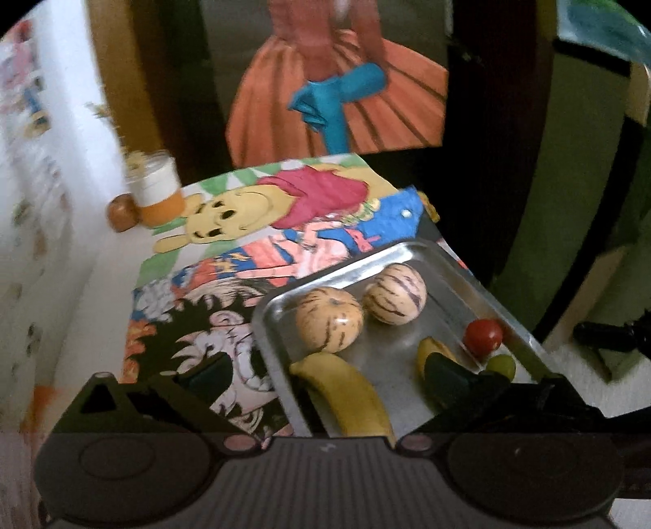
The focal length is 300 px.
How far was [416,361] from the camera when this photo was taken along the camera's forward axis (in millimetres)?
232

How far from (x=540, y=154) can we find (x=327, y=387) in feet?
2.530

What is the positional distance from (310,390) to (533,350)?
0.189 meters

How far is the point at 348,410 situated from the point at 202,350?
0.499 ft

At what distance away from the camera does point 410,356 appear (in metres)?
0.237

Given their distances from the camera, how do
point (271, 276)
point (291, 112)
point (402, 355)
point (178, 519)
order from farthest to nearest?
1. point (291, 112)
2. point (271, 276)
3. point (402, 355)
4. point (178, 519)

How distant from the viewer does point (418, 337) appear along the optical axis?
24.8 centimetres

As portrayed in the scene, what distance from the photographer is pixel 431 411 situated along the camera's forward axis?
202mm

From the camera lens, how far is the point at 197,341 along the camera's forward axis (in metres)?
0.267

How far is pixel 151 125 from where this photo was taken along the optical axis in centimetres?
40.0

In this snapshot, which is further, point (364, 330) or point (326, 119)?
point (326, 119)

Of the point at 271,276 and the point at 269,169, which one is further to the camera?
the point at 269,169

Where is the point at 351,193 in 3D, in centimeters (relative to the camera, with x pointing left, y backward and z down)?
(-3.4, -42.1, -12.8)

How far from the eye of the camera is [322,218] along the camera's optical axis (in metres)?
0.347

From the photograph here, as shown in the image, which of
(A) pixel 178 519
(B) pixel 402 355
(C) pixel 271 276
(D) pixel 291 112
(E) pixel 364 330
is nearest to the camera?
(A) pixel 178 519

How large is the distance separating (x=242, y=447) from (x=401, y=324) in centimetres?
22.0

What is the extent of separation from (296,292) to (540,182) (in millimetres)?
721

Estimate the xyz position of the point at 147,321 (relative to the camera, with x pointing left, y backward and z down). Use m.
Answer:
(0.199, -0.289, 0.043)

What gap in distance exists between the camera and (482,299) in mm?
252

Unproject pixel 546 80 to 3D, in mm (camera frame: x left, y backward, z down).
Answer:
(-513, -446, -473)

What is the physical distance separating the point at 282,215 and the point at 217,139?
42.1 centimetres

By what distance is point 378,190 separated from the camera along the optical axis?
1.377 feet

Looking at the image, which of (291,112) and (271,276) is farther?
(291,112)
